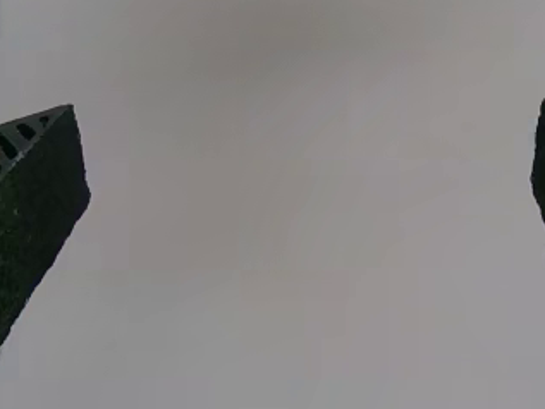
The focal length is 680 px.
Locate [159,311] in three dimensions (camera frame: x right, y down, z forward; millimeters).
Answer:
(-60, 57, 381)

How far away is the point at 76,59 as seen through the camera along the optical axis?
16.47 inches

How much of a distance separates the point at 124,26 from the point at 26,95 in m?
0.079

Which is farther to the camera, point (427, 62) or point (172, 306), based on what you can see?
point (172, 306)

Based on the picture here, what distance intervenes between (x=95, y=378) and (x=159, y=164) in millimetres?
123

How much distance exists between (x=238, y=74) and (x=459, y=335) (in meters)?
0.179

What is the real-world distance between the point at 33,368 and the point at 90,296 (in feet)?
0.181

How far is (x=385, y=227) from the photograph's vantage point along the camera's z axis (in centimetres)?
33.2

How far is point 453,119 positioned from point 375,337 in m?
0.112

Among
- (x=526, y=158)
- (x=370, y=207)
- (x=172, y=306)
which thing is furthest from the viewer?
(x=172, y=306)

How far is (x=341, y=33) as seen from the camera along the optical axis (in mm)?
347

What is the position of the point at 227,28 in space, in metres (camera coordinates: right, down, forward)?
(-0.025, -0.099, 0.376)

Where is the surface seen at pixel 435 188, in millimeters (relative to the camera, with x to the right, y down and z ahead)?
(79, -8, 322)

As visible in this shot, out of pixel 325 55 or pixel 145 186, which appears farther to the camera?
pixel 145 186

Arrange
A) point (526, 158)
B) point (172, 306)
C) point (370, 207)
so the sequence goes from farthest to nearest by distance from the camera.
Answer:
point (172, 306) > point (370, 207) > point (526, 158)

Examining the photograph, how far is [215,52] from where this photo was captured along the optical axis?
37.8 centimetres

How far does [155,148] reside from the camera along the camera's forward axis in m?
0.390

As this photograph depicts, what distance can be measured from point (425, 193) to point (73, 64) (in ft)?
0.758

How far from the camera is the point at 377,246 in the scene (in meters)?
0.333

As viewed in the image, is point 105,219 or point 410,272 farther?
point 105,219

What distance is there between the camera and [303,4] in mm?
357

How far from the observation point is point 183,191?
0.380 meters

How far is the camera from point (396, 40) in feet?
1.096
